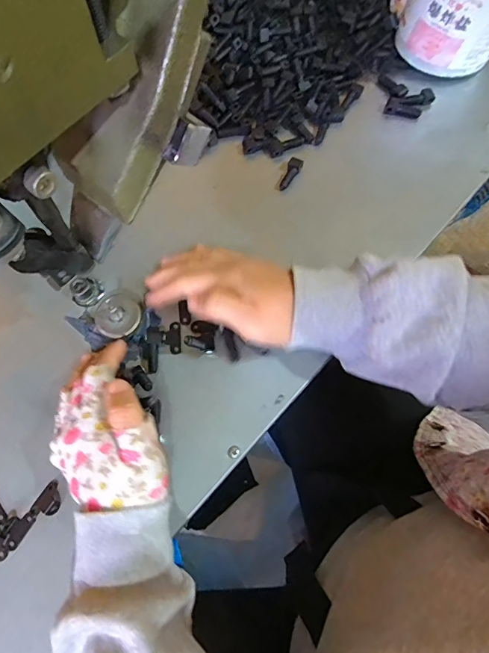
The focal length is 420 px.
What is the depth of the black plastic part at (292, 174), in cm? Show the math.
Edges: (298, 158), (281, 191)
Real span ≈ 3.7 cm
Apparent span = √((298 - 281)² + (191 - 158)²) = 37 px
Distance = focal length × real span / apparent span = 420 × 3.7 / 37 = 42.0 cm
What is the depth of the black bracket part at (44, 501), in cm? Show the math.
Edges: (57, 480), (32, 514)
Real span ≈ 3.2 cm
Apparent span = √((57 - 32)² + (514 - 480)²) = 42 px
Distance = focal length × real span / apparent span = 420 × 3.2 / 42 = 32.0 cm
